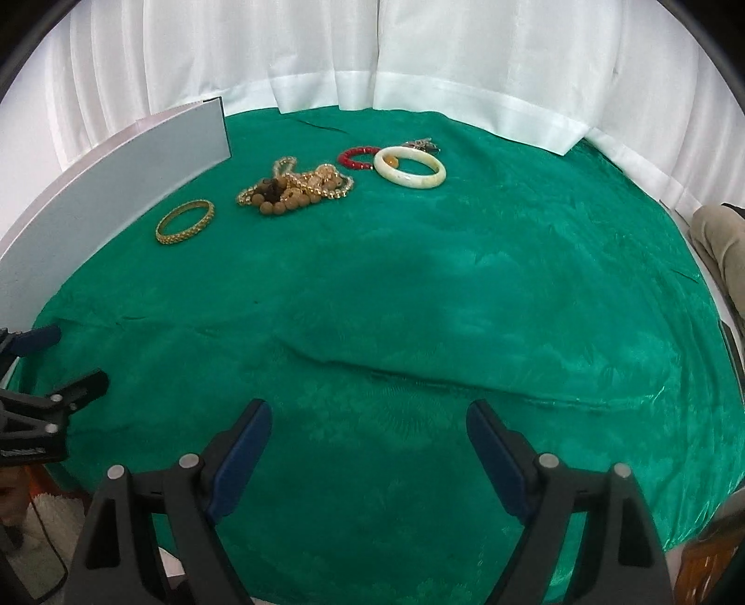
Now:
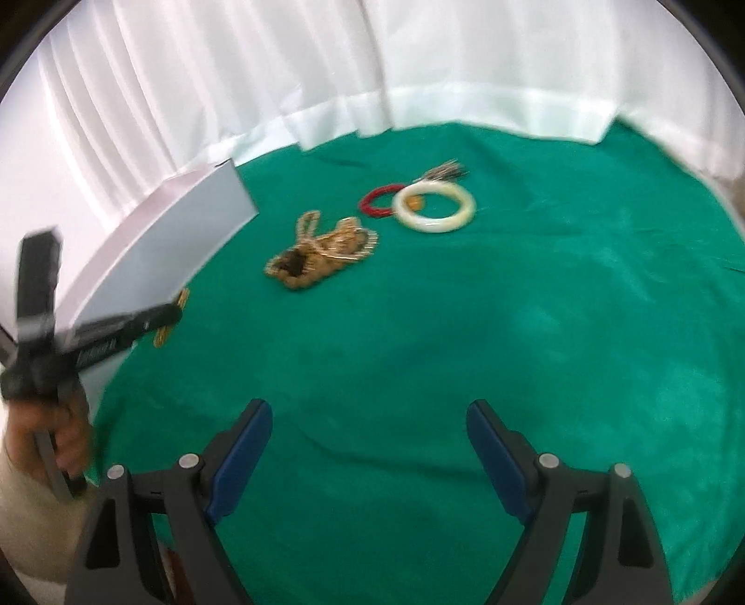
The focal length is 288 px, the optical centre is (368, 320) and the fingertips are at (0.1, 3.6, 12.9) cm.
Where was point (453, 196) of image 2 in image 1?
[429, 163]
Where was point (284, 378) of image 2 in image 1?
[253, 287]
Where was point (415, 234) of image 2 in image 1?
[390, 185]
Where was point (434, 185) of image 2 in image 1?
[412, 151]
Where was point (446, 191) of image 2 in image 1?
[423, 158]
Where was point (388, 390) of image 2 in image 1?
[366, 301]
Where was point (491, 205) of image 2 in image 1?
[463, 176]
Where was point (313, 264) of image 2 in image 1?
[290, 195]
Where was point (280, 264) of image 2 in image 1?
[257, 191]
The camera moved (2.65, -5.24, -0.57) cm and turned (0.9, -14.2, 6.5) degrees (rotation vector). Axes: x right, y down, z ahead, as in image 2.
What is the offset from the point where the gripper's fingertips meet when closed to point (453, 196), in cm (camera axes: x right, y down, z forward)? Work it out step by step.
In image 1: (429, 163)
Lens distortion: too large to triangulate
Estimated depth ≈ 26.6 cm
Right of the camera ≈ 8.7 cm
Down from the camera ≈ -12.8 cm
From the fingertips = (right, down, depth) - fingertips = (8.7, -12.8, 26.6) - (0.1, 3.6, 12.9) = (8.6, -16.4, 13.7) cm
Would the fingertips close on that exact spot? no
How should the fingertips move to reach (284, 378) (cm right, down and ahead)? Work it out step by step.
In image 1: (253, 287)
Lens distortion: small
Corrected for the turn = (253, 287) rotated by (-0.9, 14.2, -6.5) degrees = (327, 302)
Disparity in y = 302 - 378 = -76 px
Pixels from centre = 302 - 320 = -18 px
Depth = (focal length * move down - pixels from centre * move ahead) / disparity = (288 * (-5.24) - (-18) * (-0.57)) / (-76) = (-1509.12 - 10.26) / (-76) = -1519.38 / (-76) = 20.0 cm
Right of the camera ≈ -6.1 cm
Down from the camera ≈ 4.2 cm
From the fingertips = (right, down, depth) - fingertips = (-6.1, 4.2, 20.0) - (0.1, 3.6, 12.9) = (-6.2, 0.6, 7.1) cm
Would the fingertips close on that exact spot? no
